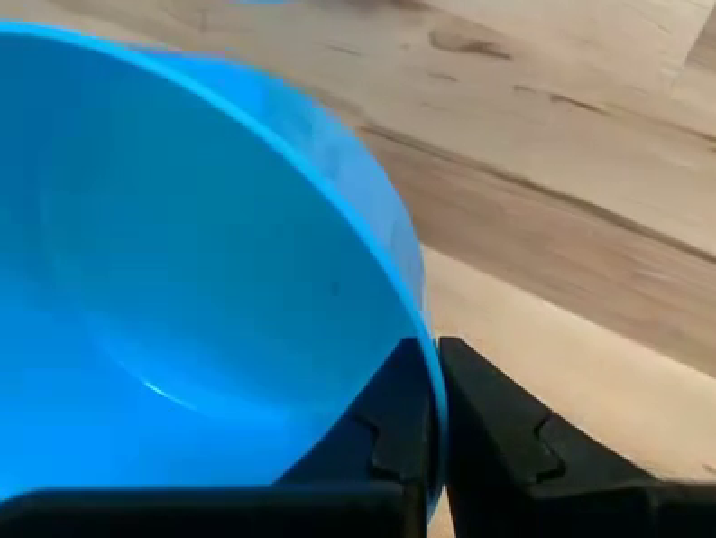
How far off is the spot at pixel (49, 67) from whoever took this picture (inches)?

about 4.2in

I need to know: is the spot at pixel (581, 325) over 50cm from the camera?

no

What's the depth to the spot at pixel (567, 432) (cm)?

about 6.7cm

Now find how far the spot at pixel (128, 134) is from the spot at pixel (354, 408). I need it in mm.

about 85mm

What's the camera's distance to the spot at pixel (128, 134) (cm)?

about 12.6cm

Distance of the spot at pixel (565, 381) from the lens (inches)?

about 9.7in

